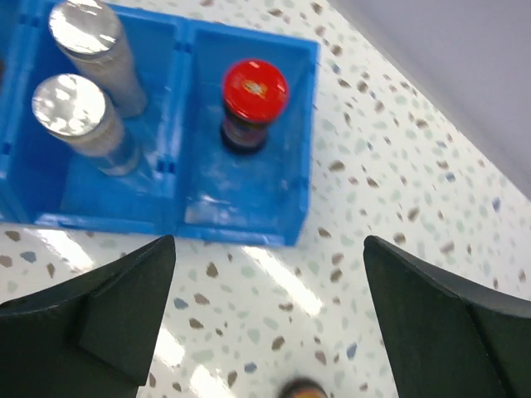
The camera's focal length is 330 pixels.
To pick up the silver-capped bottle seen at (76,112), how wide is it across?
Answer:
About 0.052 m.
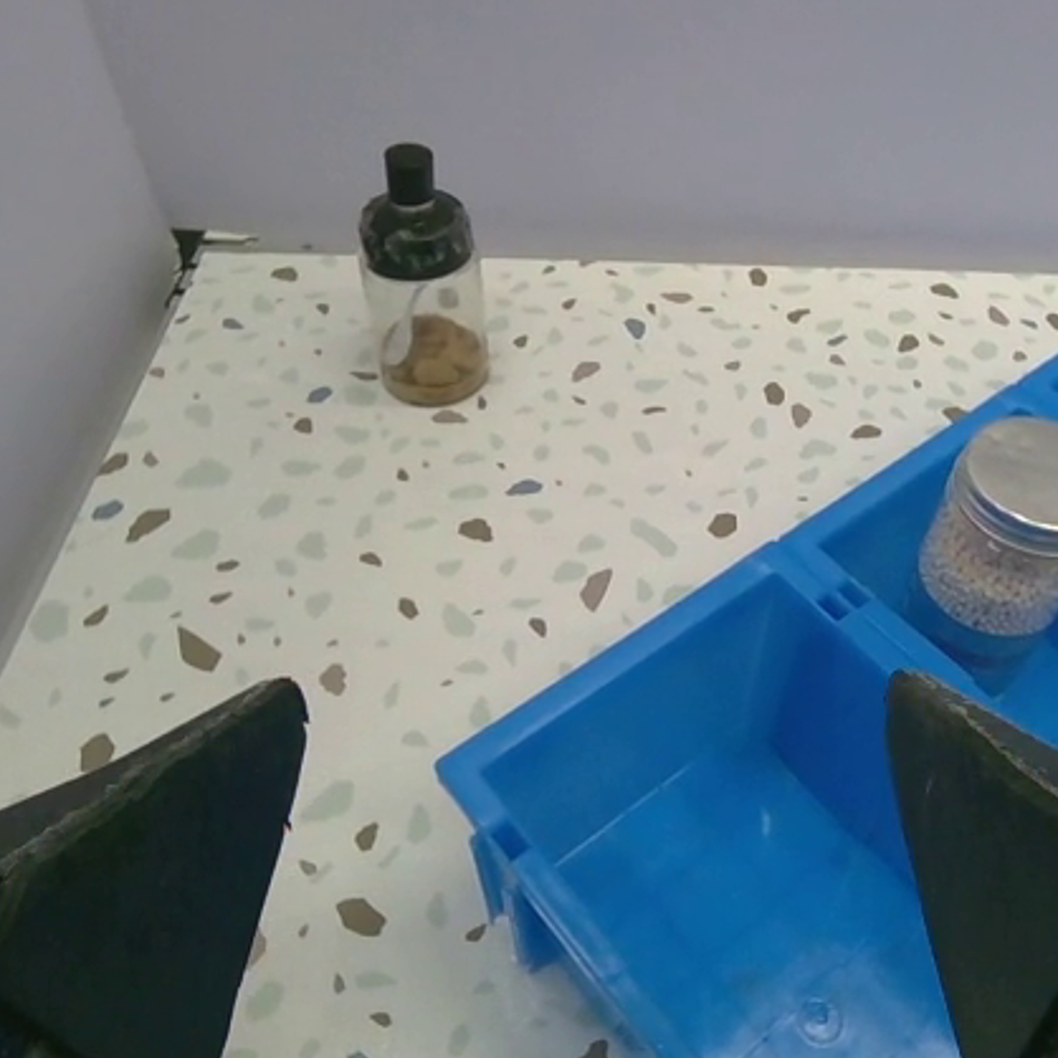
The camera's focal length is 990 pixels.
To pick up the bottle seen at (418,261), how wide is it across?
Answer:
About 0.062 m.
